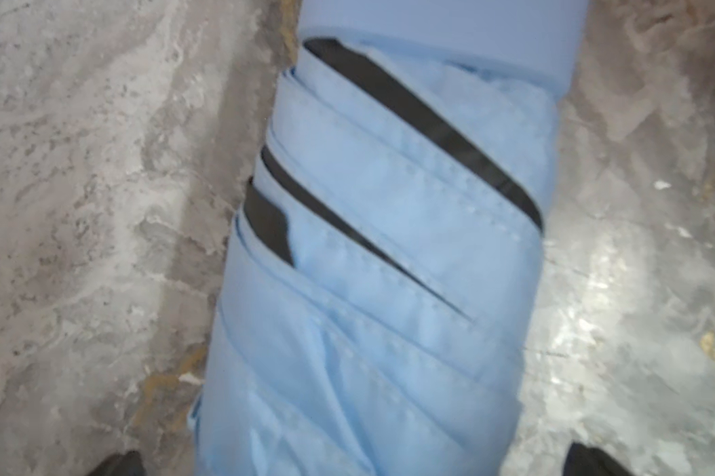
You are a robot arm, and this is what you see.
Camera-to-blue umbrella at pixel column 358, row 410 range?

Approximately 7.3 cm.

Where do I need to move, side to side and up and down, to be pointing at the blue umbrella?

The offset is 0.1 cm right and 2.8 cm up.

